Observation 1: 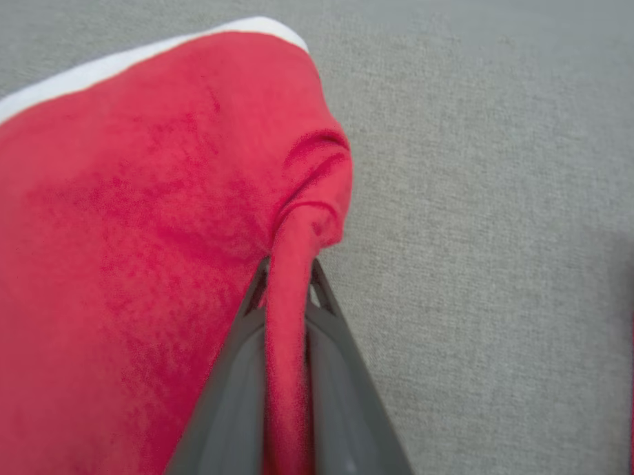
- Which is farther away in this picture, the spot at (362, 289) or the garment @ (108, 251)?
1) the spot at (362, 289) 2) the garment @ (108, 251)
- 1) the spot at (362, 289)
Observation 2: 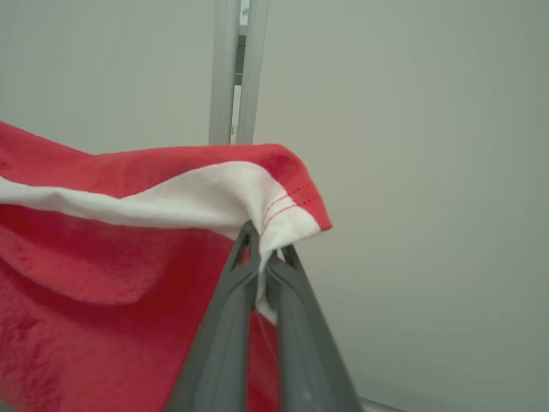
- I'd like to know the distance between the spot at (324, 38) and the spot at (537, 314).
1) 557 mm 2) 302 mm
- 1) 557 mm
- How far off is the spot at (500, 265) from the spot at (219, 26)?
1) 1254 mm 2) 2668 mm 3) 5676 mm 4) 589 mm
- 4) 589 mm
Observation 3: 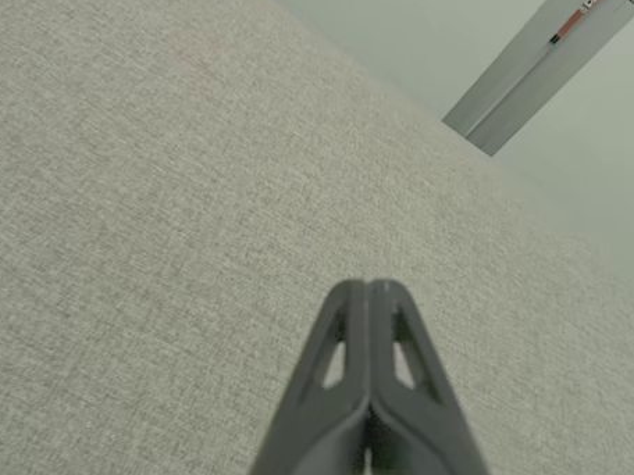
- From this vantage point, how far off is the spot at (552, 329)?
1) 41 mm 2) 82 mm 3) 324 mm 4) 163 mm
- 3) 324 mm
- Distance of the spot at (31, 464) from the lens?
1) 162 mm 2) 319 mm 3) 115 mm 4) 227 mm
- 1) 162 mm
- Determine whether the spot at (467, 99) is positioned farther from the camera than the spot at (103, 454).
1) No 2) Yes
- 2) Yes
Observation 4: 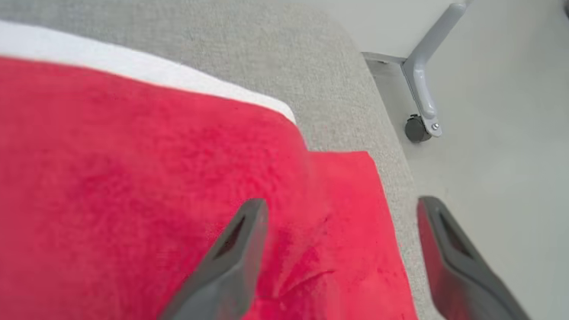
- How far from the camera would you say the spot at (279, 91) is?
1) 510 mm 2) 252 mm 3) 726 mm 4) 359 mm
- 2) 252 mm
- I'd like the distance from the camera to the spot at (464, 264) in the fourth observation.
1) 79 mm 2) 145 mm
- 1) 79 mm
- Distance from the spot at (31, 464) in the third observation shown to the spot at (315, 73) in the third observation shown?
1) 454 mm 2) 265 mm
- 2) 265 mm
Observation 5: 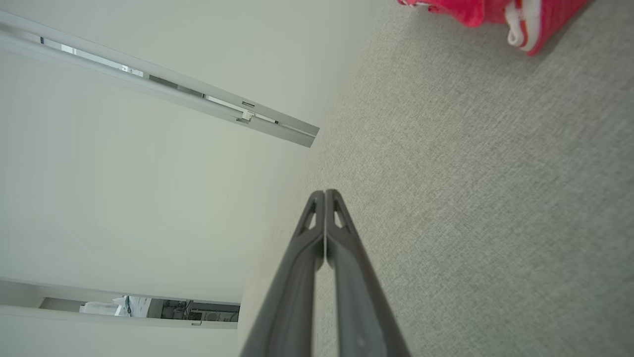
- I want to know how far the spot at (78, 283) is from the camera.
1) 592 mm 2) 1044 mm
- 2) 1044 mm
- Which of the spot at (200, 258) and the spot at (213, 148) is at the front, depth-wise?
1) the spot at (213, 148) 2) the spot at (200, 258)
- 1) the spot at (213, 148)
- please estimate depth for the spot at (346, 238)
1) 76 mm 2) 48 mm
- 1) 76 mm
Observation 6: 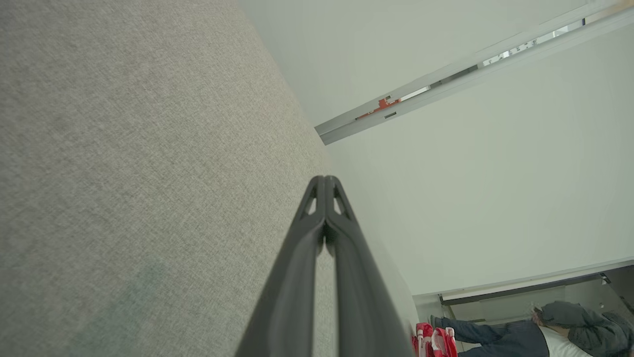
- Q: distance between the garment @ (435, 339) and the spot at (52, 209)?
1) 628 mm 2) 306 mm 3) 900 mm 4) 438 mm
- 1) 628 mm
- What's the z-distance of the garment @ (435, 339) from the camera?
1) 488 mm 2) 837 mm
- 1) 488 mm
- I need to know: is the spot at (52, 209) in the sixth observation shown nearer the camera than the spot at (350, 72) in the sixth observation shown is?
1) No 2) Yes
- 2) Yes
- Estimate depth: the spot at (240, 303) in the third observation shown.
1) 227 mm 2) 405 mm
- 1) 227 mm
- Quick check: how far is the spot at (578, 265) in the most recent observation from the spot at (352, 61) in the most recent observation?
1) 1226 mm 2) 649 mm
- 1) 1226 mm
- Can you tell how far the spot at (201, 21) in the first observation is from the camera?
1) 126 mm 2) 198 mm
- 2) 198 mm
